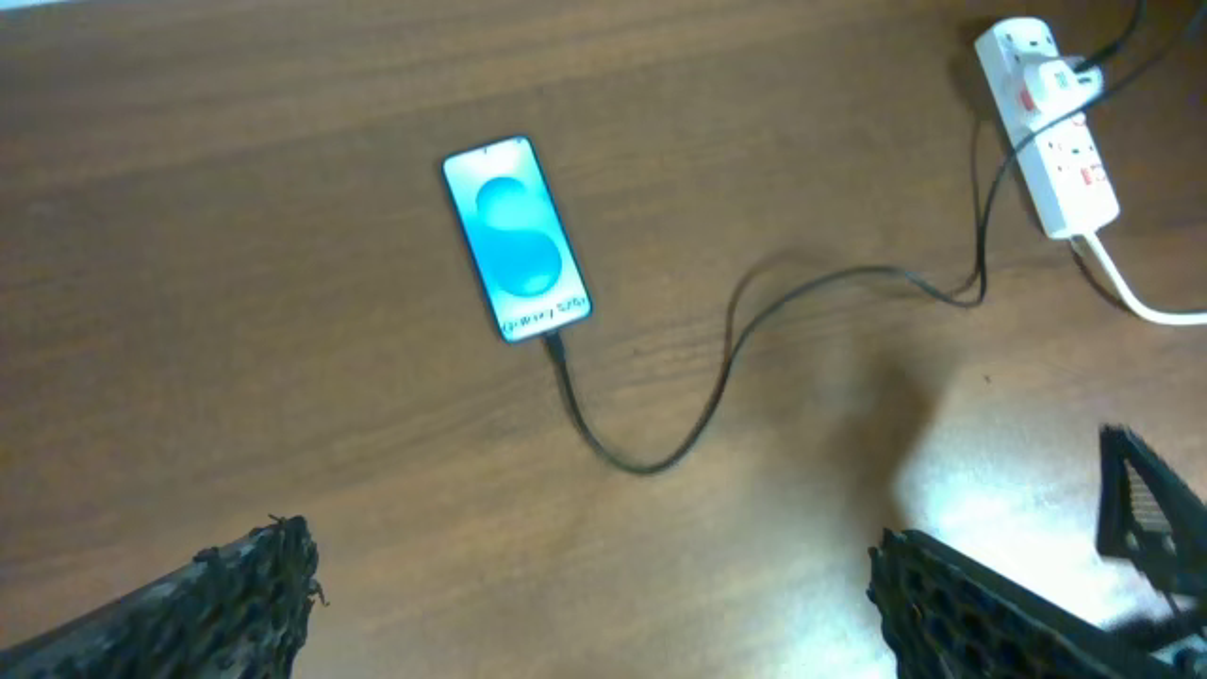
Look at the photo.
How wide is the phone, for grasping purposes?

7cm

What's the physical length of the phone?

16cm

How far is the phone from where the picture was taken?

48cm

